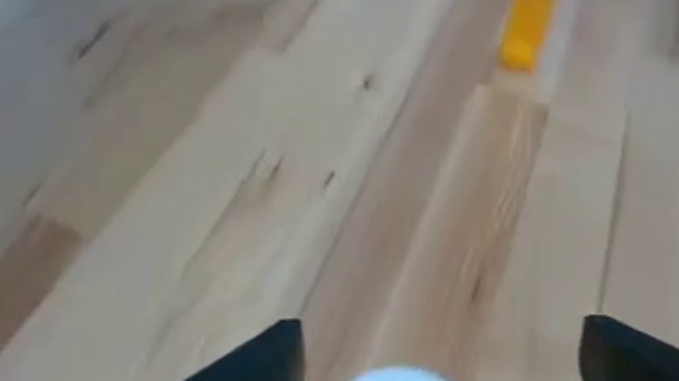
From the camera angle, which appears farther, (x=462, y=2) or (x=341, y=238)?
(x=462, y=2)

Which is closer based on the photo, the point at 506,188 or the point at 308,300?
the point at 308,300

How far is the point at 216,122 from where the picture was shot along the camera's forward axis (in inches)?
12.61

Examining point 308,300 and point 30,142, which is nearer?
point 308,300

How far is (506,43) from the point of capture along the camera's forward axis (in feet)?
1.170

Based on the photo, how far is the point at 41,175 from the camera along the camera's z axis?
29.2 centimetres

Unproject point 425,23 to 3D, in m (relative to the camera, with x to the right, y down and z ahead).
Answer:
(0.056, -0.106, 0.388)

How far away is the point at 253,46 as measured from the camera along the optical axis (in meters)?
0.363

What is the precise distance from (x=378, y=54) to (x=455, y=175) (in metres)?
0.102

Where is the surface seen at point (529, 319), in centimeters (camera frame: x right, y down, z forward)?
(8.3, 5.6, 25.1)

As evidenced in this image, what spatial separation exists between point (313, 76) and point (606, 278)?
192 millimetres

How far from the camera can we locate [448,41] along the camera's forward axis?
14.80 inches

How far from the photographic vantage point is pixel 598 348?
93mm

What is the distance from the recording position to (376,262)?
0.268 meters

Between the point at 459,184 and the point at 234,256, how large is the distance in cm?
11.7

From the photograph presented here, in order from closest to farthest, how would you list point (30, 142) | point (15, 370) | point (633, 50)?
point (15, 370)
point (30, 142)
point (633, 50)

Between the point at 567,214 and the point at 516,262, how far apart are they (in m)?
0.043

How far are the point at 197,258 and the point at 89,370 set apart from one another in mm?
62

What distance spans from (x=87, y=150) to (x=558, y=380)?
0.244m

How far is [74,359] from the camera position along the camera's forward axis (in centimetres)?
23.3

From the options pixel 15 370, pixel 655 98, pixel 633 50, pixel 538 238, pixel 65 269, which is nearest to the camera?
pixel 15 370

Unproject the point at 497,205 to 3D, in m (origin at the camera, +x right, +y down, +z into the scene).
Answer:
(0.079, 0.008, 0.292)

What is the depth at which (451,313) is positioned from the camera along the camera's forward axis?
252 millimetres
